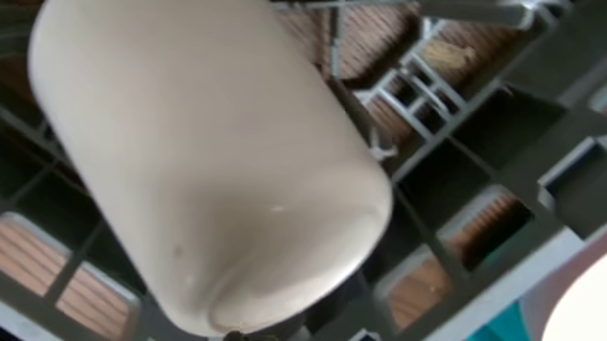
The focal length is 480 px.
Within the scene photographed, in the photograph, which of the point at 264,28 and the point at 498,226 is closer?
the point at 264,28

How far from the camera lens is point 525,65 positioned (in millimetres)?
204

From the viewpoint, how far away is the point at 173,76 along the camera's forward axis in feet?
0.341

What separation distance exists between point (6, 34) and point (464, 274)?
15.5 centimetres

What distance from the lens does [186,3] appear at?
114mm

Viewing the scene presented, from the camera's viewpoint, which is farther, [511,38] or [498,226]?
[498,226]

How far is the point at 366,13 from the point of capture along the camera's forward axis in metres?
0.208

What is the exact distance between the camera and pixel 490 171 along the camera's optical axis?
0.179 m

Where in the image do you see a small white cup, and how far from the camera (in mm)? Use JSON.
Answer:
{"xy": [208, 129], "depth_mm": 100}

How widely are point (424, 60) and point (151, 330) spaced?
0.155 meters

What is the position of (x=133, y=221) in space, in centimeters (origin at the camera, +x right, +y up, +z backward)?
(-3.8, -1.1, -10.3)

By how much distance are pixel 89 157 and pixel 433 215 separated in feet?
0.424

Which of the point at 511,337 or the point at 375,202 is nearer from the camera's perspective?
the point at 375,202

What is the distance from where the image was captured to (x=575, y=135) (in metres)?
0.159

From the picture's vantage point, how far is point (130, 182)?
0.102m

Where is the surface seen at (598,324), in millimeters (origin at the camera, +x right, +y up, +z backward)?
(145, -76, -247)

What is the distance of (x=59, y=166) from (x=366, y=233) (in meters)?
0.155

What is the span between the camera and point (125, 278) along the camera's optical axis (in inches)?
6.86
